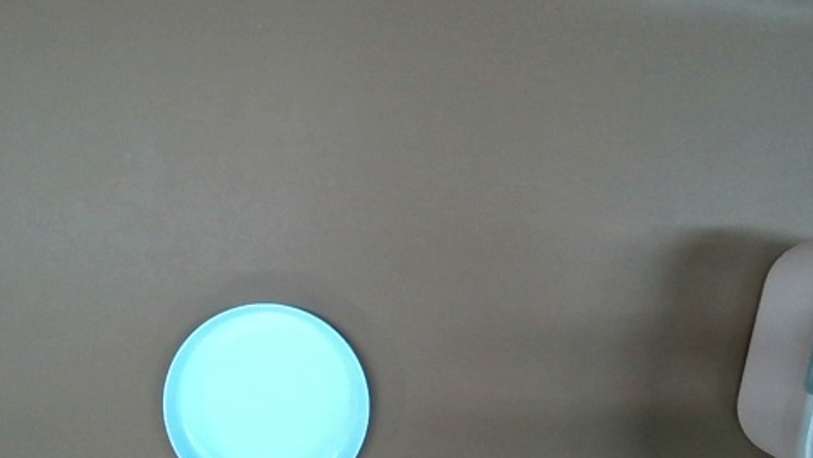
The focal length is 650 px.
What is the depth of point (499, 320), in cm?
60.0
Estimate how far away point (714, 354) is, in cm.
60.3
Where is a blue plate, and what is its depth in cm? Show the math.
Position in the image: (265, 393)
Opposite edges: (164, 404), (369, 404)
Span in the image = 369 − 164 = 205 px
Physical span ≈ 18.6 cm
Distance from the camera = focal length × physical span ÷ span in the image = 650 × 18.6 ÷ 205 = 59.0 cm
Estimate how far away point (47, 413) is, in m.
0.60
